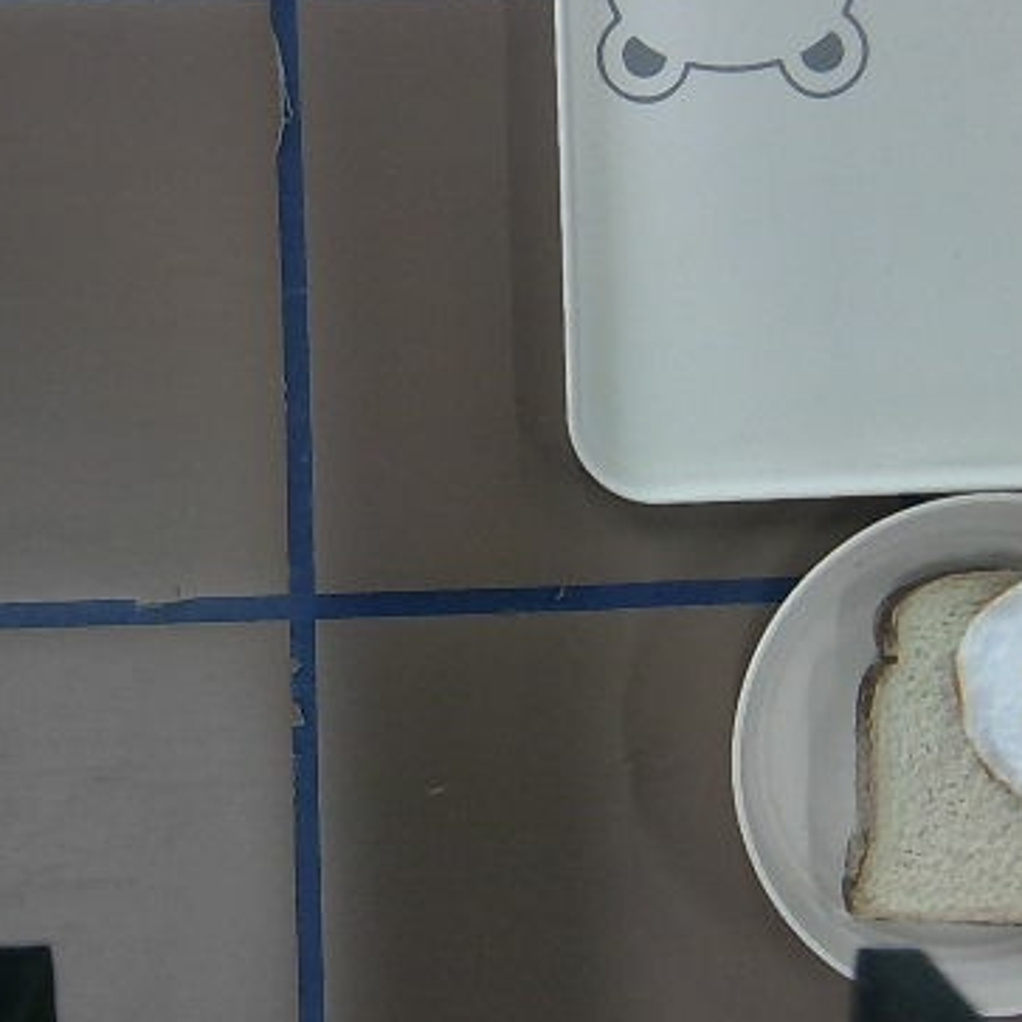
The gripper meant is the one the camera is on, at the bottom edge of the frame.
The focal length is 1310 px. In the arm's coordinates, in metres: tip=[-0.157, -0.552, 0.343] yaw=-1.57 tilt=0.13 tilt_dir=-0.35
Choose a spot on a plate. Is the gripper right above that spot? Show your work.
Plate: pixel (795, 710)
Where the gripper would land: (345, 667)
Gap right in the picture ≈ 0.174 m
Gap up in the picture ≈ -0.022 m
Picture right, in the arm's axes = (cos(yaw), sin(yaw)) = (cos(-1.57), sin(-1.57)) = (0.001, -1.000)
Picture up, in the arm's axes = (-sin(yaw), cos(yaw)) = (1.000, 0.001)
Move = gap right × picture right + gap up × picture up = 0.174 × (0.001, -1.000) + (-0.022) × (1.000, 0.001) = (-0.022, -0.174) m
Target = tip + move = (-0.157, -0.552) + (-0.022, -0.174) = (-0.179, -0.726) m
Length of the move = √((-0.022)² + (-0.174)²) = 0.175 m
Lined up (within 0.02 m)? 0.175 ≥ 0.02, so no
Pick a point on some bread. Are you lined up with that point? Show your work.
Bread: pixel (944, 846)
Where the gripper would land: (345, 667)
Gap right in the picture ≈ 0.225 m
Gap up in the picture ≈ -0.072 m
Picture right, in the arm's axes = (cos(yaw), sin(yaw)) = (cos(-1.57), sin(-1.57)) = (0.001, -1.000)
Picture up, in the arm's axes = (-sin(yaw), cos(yaw)) = (1.000, 0.001)
Move = gap right × picture right + gap up × picture up = 0.225 × (0.001, -1.000) + (-0.072) × (1.000, 0.001) = (-0.072, -0.225) m
Target = tip + move = (-0.157, -0.552) + (-0.072, -0.225) = (-0.229, -0.777) m
Length of the move = √((-0.072)² + (-0.225)²) = 0.236 m
Lined up (within 0.02 m)? 0.236 ≥ 0.02, so no
